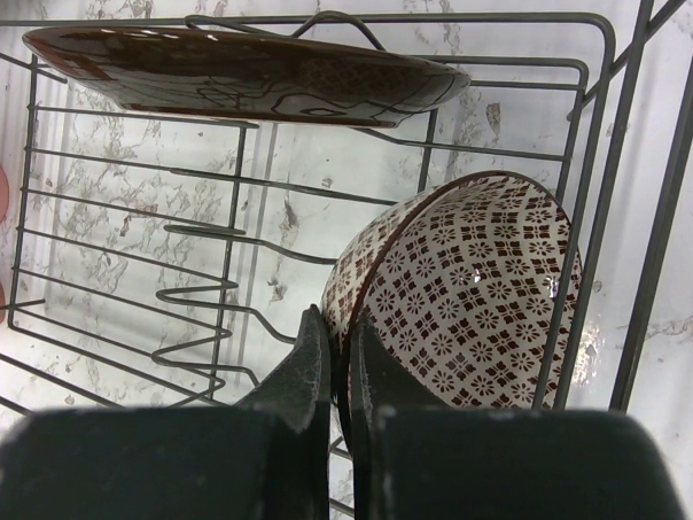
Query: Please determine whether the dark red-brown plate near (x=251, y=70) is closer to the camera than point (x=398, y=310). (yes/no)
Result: Yes.
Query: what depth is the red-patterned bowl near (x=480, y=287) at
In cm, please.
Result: 19.6 centimeters.
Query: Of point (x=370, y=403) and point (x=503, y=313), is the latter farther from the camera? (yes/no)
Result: Yes.
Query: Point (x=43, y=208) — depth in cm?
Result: 36.1 centimeters.
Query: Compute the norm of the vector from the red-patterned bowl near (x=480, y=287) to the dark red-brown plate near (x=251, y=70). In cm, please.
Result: 13.1 centimeters.
